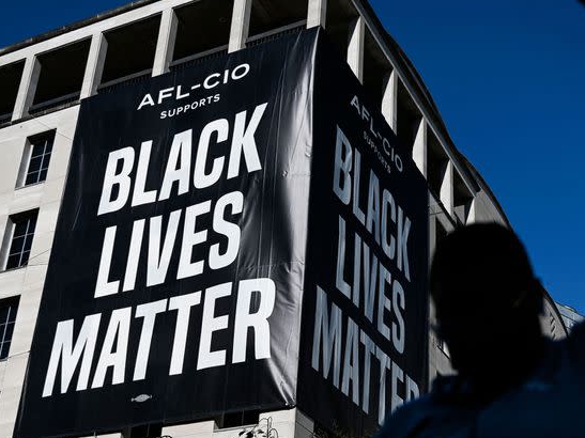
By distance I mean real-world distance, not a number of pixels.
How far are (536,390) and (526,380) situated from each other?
2.1 inches

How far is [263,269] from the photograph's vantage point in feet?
80.4

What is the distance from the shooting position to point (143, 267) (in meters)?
26.6

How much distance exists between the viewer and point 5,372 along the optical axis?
2962cm

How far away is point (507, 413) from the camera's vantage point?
168cm

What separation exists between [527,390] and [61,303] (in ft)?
88.7

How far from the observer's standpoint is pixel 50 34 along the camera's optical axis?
124 ft

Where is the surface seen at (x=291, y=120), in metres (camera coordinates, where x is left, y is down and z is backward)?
(0.03, -2.59, -26.52)

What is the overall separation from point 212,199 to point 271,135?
2.29m

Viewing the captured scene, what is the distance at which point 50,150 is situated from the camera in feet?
112

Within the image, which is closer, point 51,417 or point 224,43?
point 51,417

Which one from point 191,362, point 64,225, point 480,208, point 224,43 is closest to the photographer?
point 191,362

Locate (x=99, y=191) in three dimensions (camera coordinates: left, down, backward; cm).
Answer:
(551, -78, -2925)

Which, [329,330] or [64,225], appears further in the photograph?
[64,225]

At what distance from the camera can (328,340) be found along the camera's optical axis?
972 inches

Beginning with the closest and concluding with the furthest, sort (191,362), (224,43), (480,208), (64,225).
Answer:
1. (191,362)
2. (64,225)
3. (224,43)
4. (480,208)

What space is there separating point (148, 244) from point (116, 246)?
1057mm

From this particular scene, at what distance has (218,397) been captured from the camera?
2369cm

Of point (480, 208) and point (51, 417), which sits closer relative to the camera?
point (51, 417)

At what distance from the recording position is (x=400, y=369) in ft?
92.5

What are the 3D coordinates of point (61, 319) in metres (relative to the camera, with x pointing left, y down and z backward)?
(6.21, 2.72, -27.55)

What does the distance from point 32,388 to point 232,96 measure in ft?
31.2

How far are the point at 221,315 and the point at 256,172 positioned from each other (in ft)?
13.1
